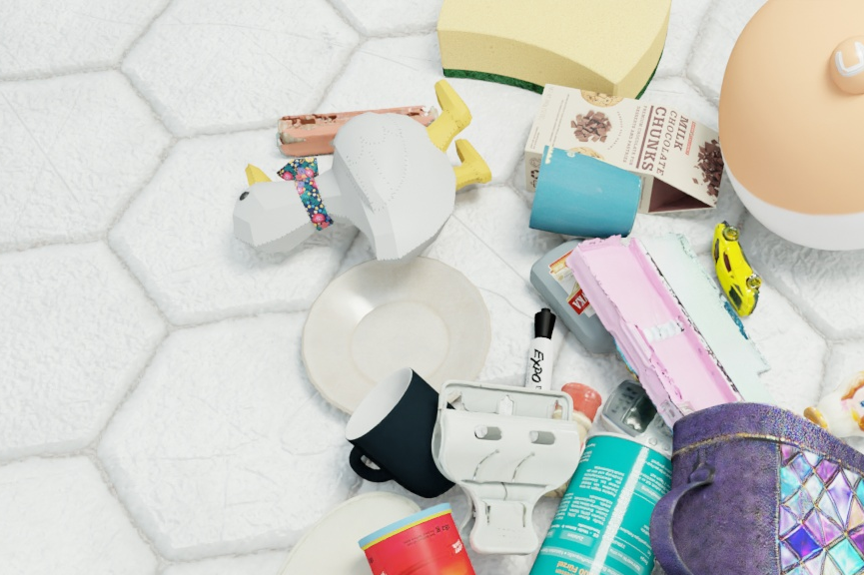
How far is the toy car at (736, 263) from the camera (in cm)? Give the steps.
Opposite edges: (714, 228), (753, 310)
Physical span ≈ 9.4 cm
Span in the image = √((753 − 714)² + (310 − 228)²) = 91 px
Focal length ≈ 920 px
Distance from the camera = focal length × physical span / span in the image = 920 × 9.4 / 91 = 95.0 cm
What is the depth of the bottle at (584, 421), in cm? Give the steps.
Opposite edges: (577, 382), (561, 496)
Physical span ≈ 10.9 cm
Span in the image = √((577 − 561)² + (496 − 382)²) = 115 px
Distance from the camera = focal length × physical span / span in the image = 920 × 10.9 / 115 = 87.2 cm
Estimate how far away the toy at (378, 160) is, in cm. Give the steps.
Opposite edges: (241, 241), (471, 145)
Physical span ≈ 25.5 cm
Span in the image = √((471 − 241)² + (241 − 145)²) = 249 px
Distance from the camera = focal length × physical span / span in the image = 920 × 25.5 / 249 = 94.2 cm
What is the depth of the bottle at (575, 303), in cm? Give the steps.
Opposite edges: (576, 239), (620, 358)
Physical span ≈ 12.8 cm
Span in the image = √((620 − 576)² + (358 − 239)²) = 127 px
Distance from the camera = focal length × physical span / span in the image = 920 × 12.8 / 127 = 92.7 cm
